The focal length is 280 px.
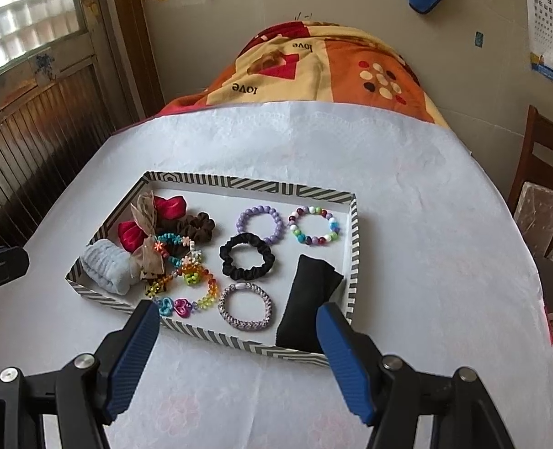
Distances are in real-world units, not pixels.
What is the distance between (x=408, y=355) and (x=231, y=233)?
267 millimetres

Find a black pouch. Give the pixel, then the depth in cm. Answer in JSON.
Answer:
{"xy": [305, 304], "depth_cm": 26.4}

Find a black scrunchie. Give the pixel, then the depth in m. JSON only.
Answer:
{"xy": [248, 263], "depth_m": 0.335}

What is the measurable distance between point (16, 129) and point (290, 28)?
71.7 cm

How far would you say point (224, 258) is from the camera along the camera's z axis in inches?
12.87

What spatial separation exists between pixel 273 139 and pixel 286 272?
25.6cm

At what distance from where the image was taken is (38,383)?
52mm

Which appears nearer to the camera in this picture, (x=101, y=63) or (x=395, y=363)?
(x=395, y=363)

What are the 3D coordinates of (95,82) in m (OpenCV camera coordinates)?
(-0.475, -0.399, 0.574)

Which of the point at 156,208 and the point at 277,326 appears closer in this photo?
the point at 277,326

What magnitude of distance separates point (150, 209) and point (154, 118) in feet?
0.991

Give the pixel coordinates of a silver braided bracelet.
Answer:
(246, 306)

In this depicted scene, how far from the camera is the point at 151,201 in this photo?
1.141 ft

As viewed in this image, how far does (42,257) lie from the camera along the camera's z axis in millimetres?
330

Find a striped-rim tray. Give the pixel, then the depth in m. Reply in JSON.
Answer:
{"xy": [353, 240], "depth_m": 0.330}

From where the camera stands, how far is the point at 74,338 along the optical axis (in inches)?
9.80

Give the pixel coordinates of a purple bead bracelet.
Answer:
[262,222]

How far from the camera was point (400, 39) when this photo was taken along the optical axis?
0.604 m

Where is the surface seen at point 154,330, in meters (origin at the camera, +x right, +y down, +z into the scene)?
(-0.049, 0.044, 0.101)

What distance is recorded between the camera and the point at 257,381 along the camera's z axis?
237mm

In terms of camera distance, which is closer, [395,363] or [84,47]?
[395,363]

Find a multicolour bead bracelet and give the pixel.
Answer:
(315, 226)

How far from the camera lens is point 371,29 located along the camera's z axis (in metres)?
0.604
